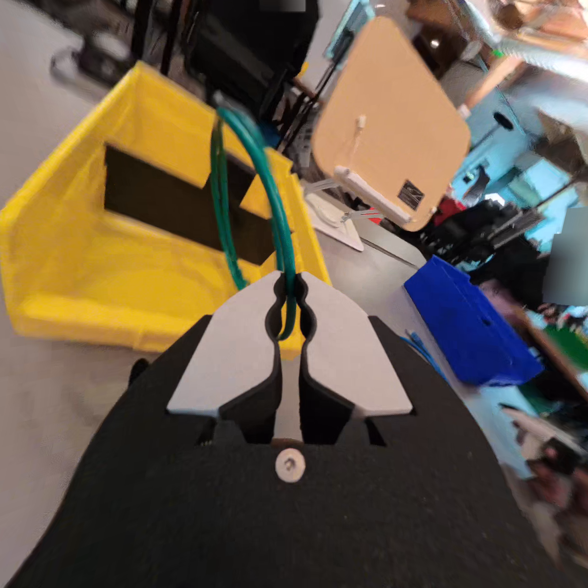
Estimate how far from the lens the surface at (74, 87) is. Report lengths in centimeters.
35.6
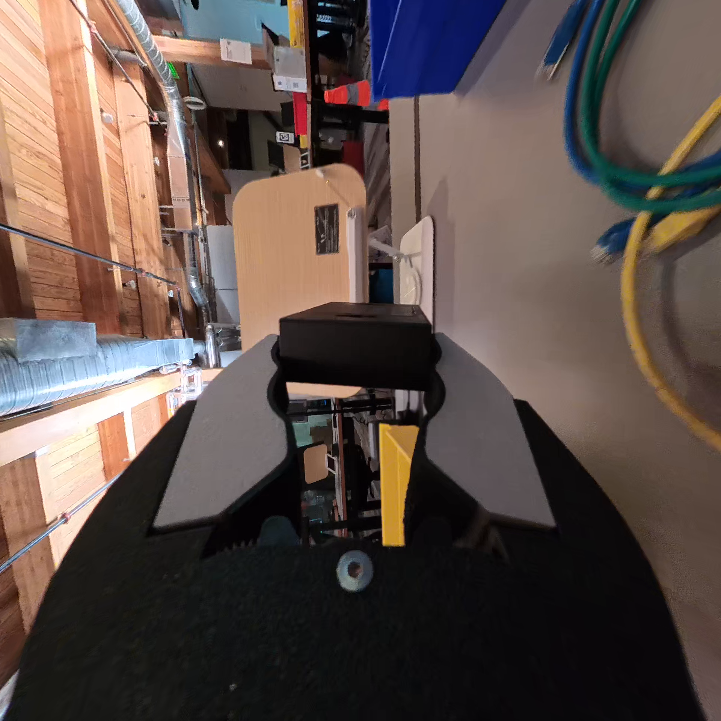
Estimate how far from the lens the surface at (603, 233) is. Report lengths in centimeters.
20.2
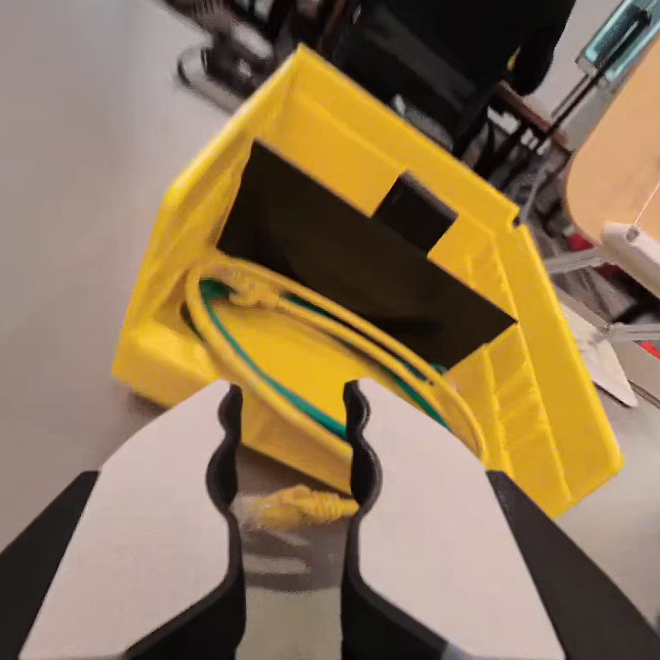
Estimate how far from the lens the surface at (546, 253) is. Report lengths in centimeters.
397.3
